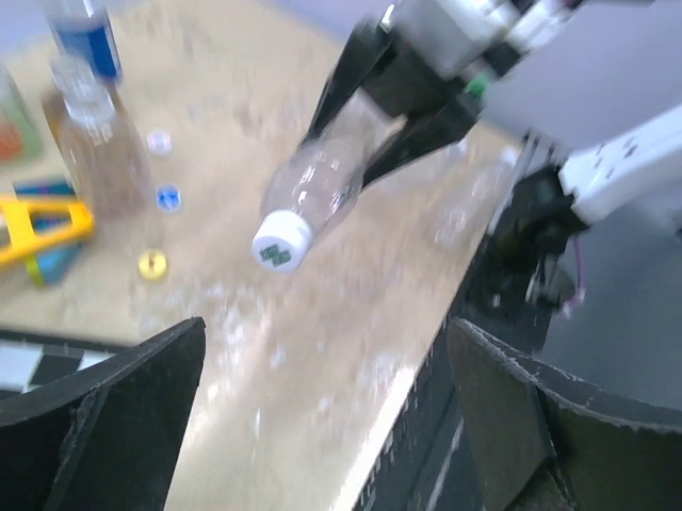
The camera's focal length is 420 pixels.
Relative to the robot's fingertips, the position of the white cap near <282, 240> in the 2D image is higher.
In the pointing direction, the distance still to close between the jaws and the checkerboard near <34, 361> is 9.8 centimetres.
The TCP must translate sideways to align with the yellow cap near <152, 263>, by 20.6 centimetres left.
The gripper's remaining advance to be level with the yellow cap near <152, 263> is 22.2 centimetres.
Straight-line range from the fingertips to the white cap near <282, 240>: 8.3 centimetres.
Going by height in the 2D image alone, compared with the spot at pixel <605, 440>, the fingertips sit higher.
